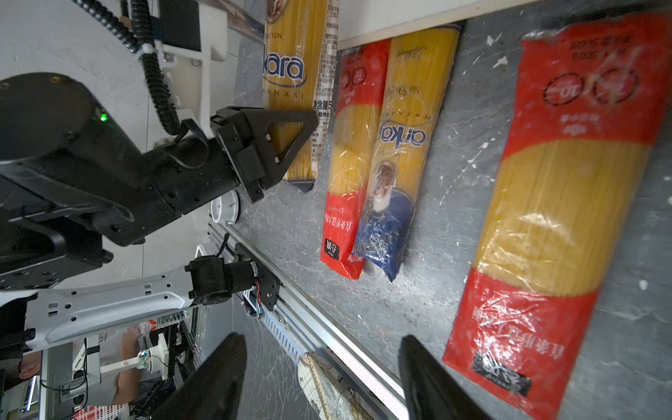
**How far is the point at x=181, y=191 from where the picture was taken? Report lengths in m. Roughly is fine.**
approximately 0.20 m

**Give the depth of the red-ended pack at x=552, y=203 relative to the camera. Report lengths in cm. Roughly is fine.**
approximately 18 cm

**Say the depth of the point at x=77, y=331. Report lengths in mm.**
approximately 347 mm

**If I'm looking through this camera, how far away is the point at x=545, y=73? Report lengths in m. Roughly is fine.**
approximately 0.18 m

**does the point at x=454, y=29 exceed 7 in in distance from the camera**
yes

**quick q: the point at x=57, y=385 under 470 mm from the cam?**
no

